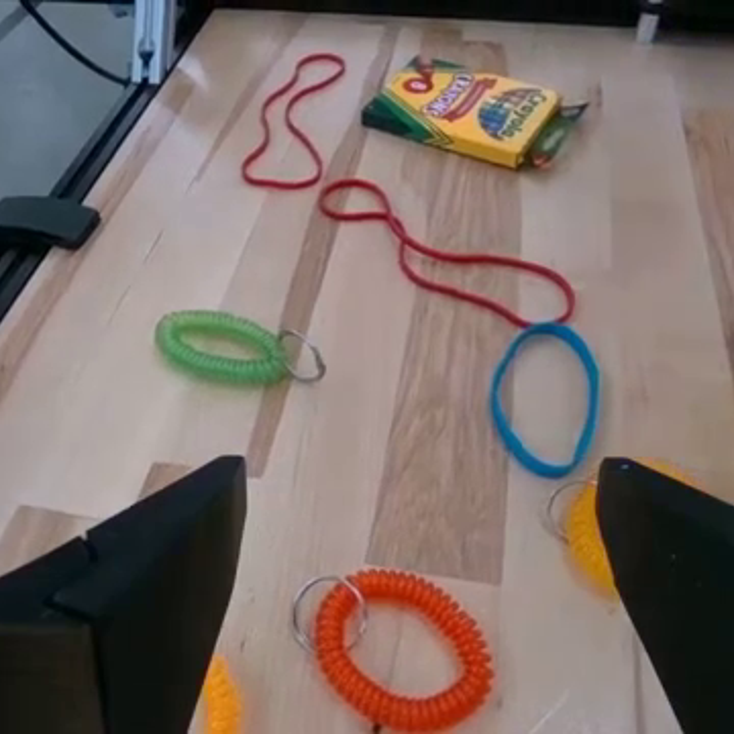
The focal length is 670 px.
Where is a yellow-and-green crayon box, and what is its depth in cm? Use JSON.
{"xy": [484, 115], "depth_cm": 36.8}
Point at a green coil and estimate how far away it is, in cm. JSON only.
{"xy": [239, 370], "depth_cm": 27.4}
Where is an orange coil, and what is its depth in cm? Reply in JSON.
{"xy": [392, 588], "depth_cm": 21.6}
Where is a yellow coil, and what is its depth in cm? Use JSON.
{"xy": [221, 694], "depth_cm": 19.8}
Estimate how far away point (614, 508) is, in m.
0.10
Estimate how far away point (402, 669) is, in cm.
20.5
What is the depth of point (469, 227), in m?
0.33
